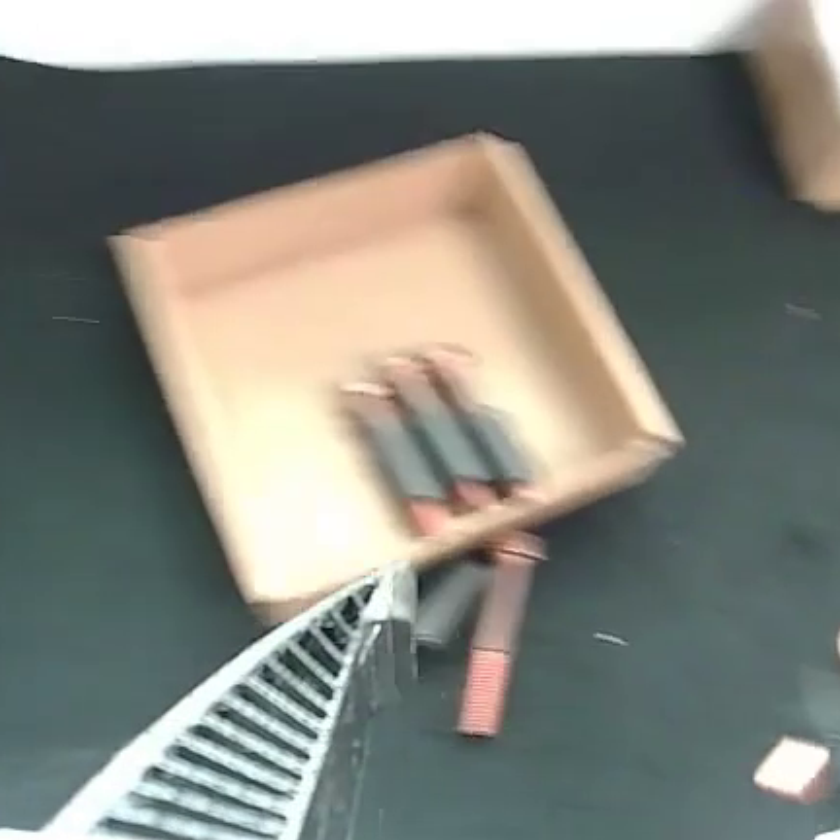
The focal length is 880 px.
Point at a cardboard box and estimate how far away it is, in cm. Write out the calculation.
Pixel: (267, 296)
Opposite edges: (336, 175), (469, 546)
Apparent size = √((469 - 336)² + (546 - 175)²) = 394 px
True size ≈ 15.0 cm
Distance from the camera = focal length × true size / apparent size = 880 × 15.0 / 394 = 33.5 cm
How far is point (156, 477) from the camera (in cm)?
32.1
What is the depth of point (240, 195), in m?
0.37
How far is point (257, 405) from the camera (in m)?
0.33
